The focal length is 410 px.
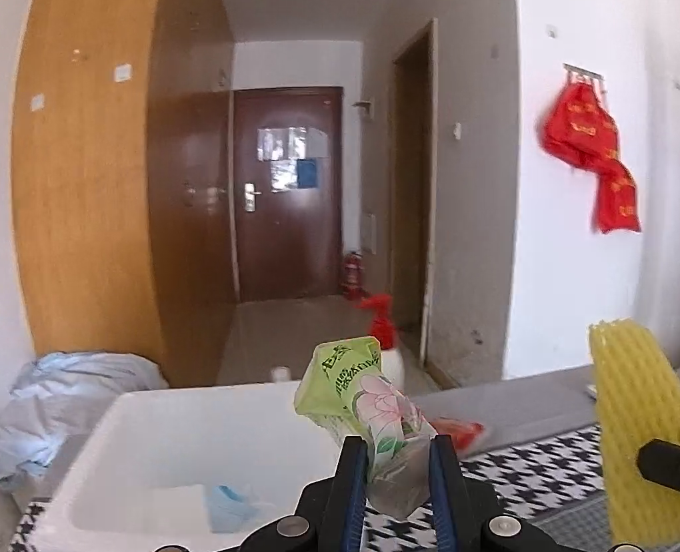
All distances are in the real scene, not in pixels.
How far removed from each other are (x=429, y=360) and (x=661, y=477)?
2.250 meters

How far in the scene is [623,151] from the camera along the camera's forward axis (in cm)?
137.2

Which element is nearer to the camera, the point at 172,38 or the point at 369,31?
the point at 172,38

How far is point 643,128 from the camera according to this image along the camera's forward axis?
1364 millimetres

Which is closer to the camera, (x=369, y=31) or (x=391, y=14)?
(x=391, y=14)

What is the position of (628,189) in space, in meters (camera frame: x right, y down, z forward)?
(1.104, -0.392, 1.304)

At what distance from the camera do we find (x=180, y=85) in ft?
5.359

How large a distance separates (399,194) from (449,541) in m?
2.855

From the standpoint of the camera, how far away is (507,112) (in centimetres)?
137.1

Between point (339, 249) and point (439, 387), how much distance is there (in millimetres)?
2156

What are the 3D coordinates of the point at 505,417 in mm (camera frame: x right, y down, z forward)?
(229, 193, 511)

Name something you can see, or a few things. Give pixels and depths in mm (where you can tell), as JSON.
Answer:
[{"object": "green floral tissue pack", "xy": [367, 405], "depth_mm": 119}, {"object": "white foam box", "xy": [127, 445], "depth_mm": 253}, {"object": "spray bottle", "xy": [386, 345]}, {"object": "blue face mask", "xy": [234, 505], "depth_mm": 265}]

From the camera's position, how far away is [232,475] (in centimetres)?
29.5

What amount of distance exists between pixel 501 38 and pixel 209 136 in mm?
1881

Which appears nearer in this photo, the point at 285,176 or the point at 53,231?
the point at 53,231

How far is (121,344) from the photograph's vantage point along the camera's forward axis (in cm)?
134.0

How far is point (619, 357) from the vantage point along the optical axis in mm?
156

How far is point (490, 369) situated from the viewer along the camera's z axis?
1594 mm
